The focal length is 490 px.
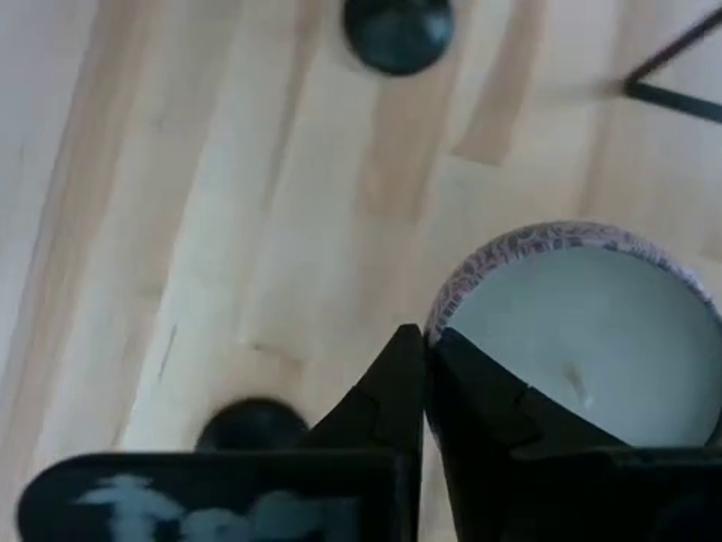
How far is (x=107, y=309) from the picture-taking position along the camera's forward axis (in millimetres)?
287

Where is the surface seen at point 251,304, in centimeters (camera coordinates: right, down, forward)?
(-6.3, 2.0, 29.1)

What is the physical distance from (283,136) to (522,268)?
217mm

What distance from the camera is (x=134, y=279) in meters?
0.288

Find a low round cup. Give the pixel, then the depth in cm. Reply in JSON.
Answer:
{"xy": [588, 339], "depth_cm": 11.1}

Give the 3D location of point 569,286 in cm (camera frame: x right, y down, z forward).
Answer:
(4.7, 0.4, 10.8)

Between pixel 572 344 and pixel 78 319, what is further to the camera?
pixel 78 319

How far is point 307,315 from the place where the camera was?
0.958 ft

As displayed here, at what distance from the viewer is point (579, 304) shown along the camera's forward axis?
0.357ft

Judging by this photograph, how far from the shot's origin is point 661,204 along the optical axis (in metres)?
0.302

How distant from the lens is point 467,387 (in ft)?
0.249

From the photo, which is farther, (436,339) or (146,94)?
(146,94)

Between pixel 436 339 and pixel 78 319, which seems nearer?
pixel 436 339

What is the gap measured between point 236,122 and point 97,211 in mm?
94

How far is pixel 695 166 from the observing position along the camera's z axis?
0.304m

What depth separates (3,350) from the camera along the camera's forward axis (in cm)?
28.4

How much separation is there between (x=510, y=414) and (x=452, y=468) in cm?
2.5
